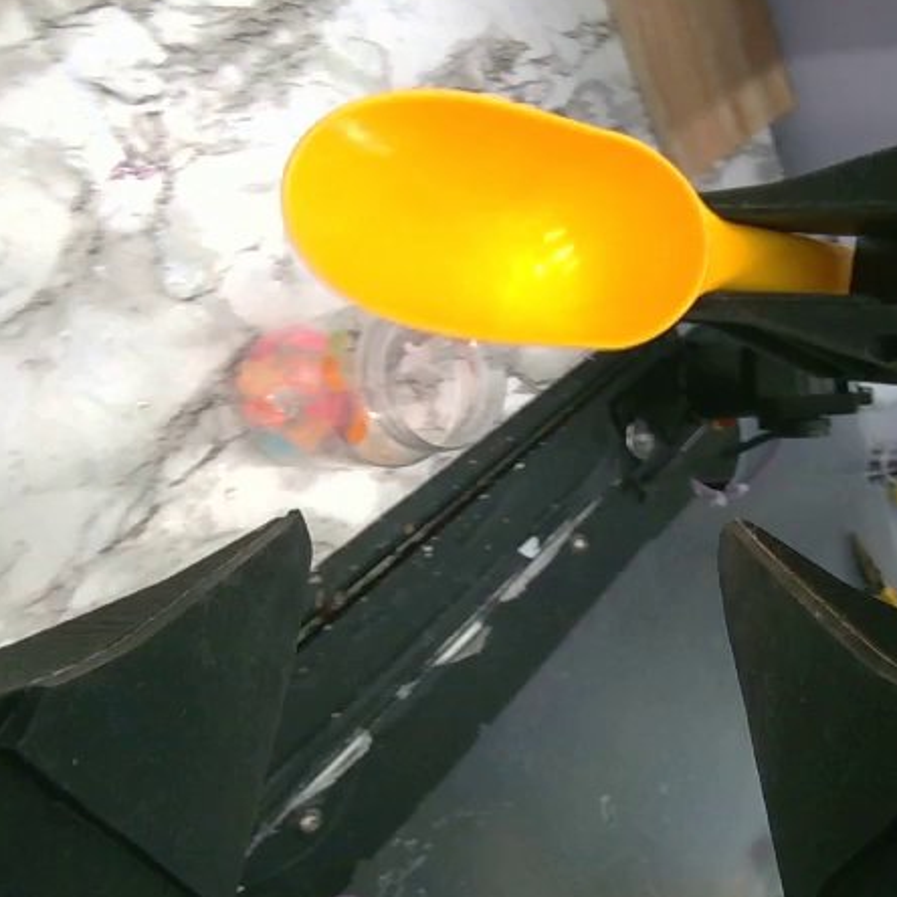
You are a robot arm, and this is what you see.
(1) open gripper how much for the yellow scoop at (471, 215)?
Solution: It's about 0.060 m across.
(2) Need the farther of the jar at (364, 386) and the yellow scoop at (471, 215) from the camera.
Solution: That would be the jar.
